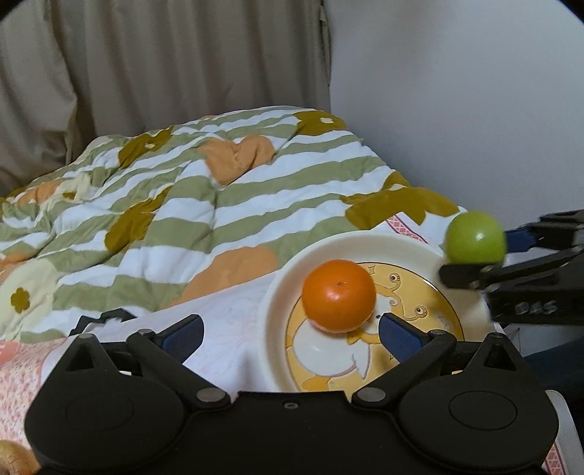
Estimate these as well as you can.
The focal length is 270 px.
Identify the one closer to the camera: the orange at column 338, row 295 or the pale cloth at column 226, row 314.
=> The orange.
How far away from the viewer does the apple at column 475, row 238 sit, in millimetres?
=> 159 mm.
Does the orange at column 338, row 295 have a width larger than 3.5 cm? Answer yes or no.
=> Yes.
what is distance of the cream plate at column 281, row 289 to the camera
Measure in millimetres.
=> 223 mm.
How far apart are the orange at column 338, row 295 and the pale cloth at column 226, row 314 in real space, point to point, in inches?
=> 4.3 in.
